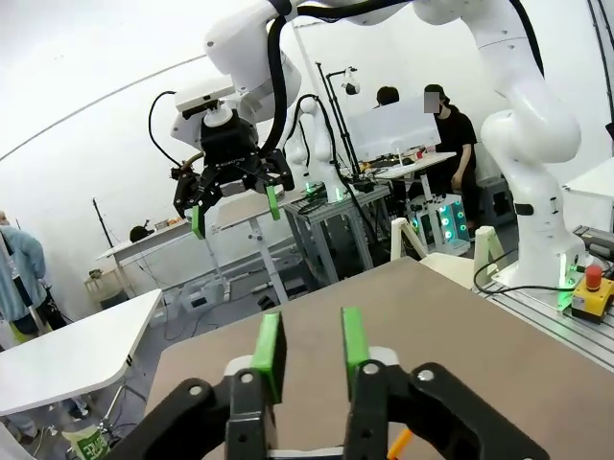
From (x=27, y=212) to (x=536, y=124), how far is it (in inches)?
185.56

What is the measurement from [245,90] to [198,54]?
353.4 centimetres

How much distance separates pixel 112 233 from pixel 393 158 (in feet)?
10.18

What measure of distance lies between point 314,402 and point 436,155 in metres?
2.46

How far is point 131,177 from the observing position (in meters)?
3.48

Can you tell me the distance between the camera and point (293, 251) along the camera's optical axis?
3.78 m

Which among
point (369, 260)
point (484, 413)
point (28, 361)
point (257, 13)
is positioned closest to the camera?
point (484, 413)

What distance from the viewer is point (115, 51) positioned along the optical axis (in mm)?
3114

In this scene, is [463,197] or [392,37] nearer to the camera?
[463,197]

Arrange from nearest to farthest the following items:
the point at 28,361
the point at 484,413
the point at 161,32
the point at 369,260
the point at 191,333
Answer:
the point at 484,413, the point at 28,361, the point at 369,260, the point at 191,333, the point at 161,32

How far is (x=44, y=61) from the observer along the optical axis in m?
2.91

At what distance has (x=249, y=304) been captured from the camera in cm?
320.1

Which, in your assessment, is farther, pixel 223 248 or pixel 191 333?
pixel 223 248

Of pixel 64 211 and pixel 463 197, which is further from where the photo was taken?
pixel 64 211

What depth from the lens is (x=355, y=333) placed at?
0.13 meters

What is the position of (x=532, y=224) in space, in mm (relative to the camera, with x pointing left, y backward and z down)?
(-464, -619, -25)

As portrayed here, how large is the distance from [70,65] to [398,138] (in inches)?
145.80

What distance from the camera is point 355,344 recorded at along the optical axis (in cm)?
12.2

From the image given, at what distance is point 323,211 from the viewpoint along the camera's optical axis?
2341 millimetres

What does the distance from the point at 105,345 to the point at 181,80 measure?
3.34 metres

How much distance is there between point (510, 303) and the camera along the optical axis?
67.8cm

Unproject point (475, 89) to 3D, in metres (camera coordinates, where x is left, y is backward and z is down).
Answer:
(-1.555, -2.804, -1.378)

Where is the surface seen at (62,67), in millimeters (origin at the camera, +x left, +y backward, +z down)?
(2881, -2996, -1983)
